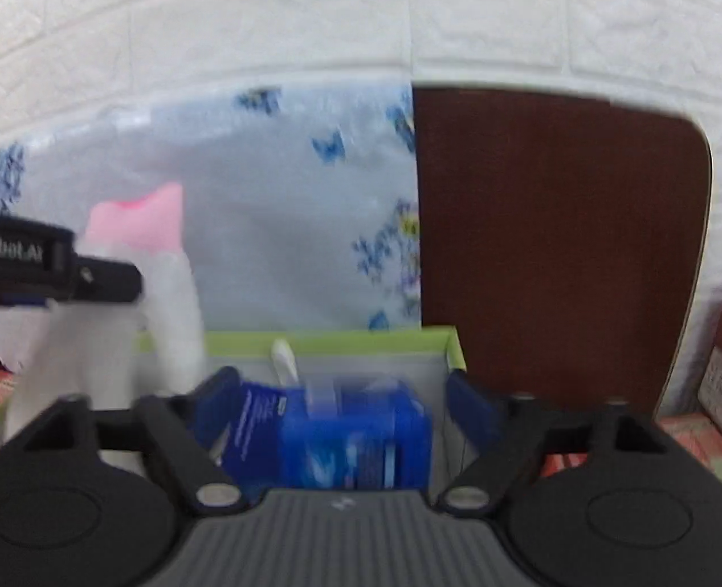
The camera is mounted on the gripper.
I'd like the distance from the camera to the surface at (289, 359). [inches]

10.9 in

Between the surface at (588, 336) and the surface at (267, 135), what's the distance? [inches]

9.9 in

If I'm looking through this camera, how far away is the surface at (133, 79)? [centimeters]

25.1 cm

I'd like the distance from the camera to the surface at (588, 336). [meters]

0.267 m

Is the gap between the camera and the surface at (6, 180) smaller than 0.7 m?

Yep

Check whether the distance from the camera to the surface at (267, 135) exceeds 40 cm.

Nope

